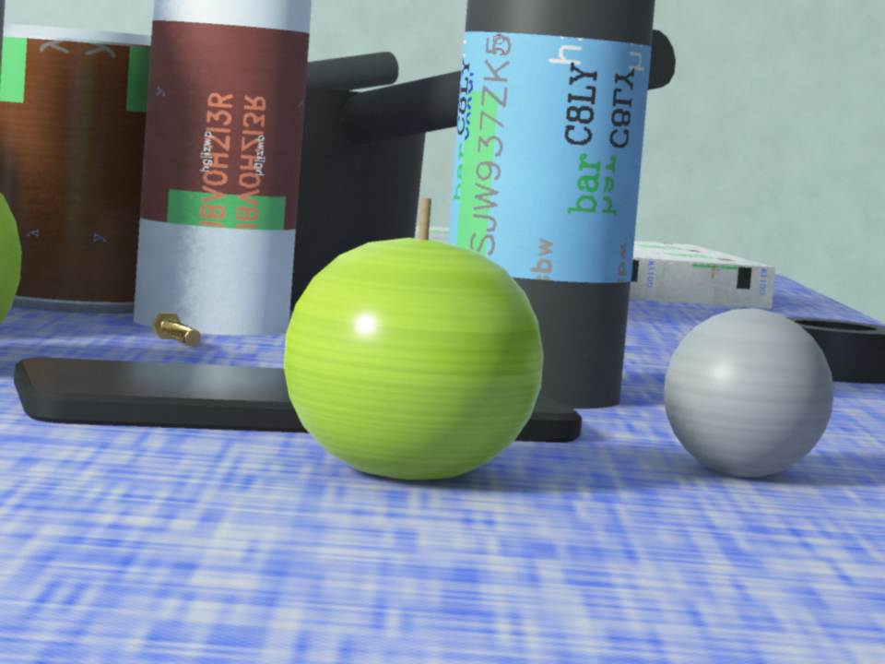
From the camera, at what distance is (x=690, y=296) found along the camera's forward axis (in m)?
1.107

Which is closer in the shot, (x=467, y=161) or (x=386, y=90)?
(x=467, y=161)

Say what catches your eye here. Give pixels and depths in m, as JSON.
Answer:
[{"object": "bolt", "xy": [174, 329], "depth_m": 0.748}, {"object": "ball", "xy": [749, 393], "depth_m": 0.535}]

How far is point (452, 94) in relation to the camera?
2.781ft

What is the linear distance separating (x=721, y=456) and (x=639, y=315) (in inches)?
18.44

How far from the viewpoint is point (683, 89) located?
417.4 cm

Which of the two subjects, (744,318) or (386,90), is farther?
(386,90)

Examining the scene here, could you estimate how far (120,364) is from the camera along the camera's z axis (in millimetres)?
622

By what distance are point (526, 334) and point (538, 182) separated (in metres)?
0.160

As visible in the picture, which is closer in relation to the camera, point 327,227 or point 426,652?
point 426,652

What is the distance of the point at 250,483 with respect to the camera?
0.493 m

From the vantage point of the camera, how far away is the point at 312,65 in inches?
52.96

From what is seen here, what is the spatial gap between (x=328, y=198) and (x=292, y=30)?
122 millimetres

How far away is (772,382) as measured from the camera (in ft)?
1.758

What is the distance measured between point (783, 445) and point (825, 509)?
0.088 feet

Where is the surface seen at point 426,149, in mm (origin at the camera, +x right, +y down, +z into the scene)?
(-32, -357, 4147)

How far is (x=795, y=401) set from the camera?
537mm

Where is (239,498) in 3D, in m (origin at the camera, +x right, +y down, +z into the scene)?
(-0.046, 0.037, 0.474)
